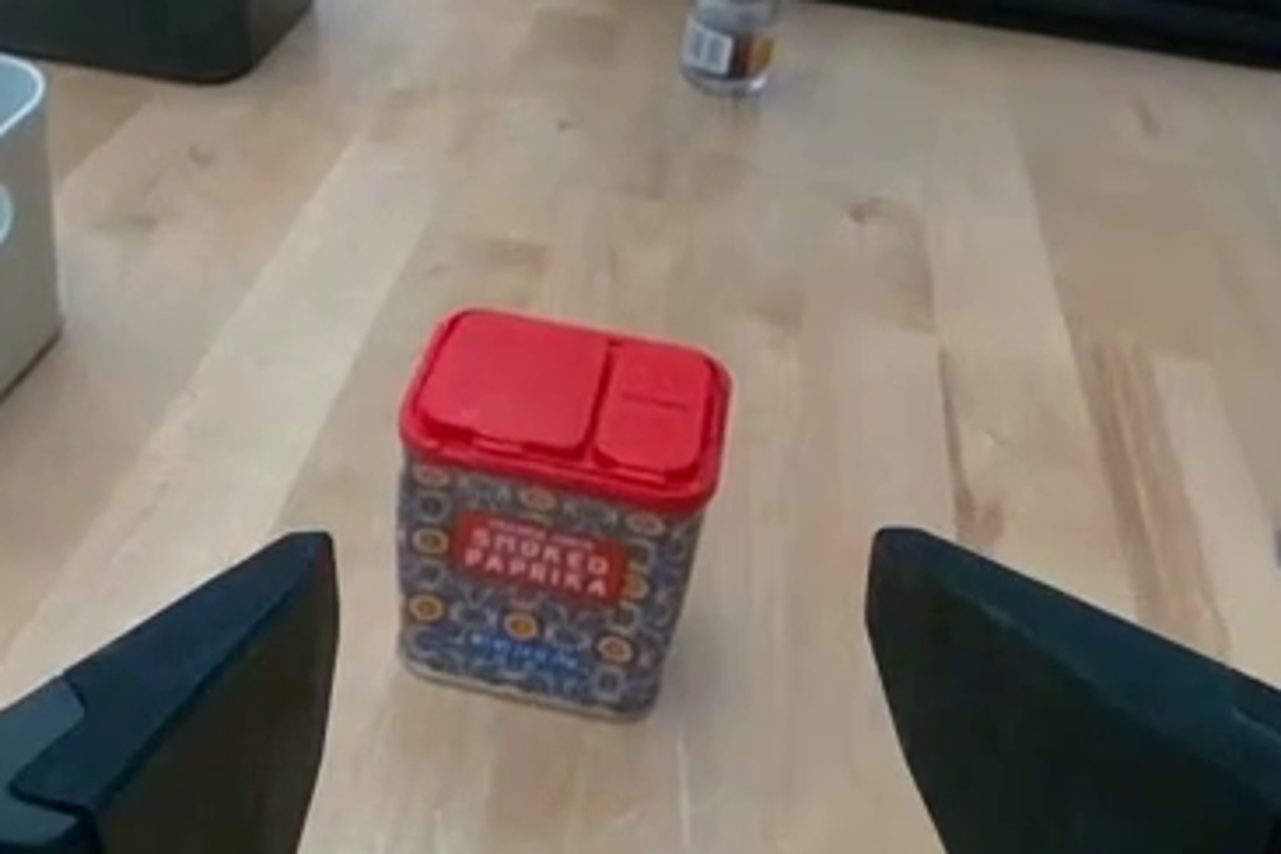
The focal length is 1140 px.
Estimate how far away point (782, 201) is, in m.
0.456
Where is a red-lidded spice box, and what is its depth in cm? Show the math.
Pixel: (558, 418)
Edges: (402, 485), (697, 541)
Size in the image = √((697 − 402)² + (541 − 485)²) = 300 px
Real size ≈ 6.2 cm
Depth = focal length × real size ÷ size in the image = 1140 × 6.2 ÷ 300 = 23.6 cm
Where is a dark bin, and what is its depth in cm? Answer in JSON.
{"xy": [176, 5], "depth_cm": 47.4}
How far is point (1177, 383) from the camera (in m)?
0.383
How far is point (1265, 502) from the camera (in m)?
0.340
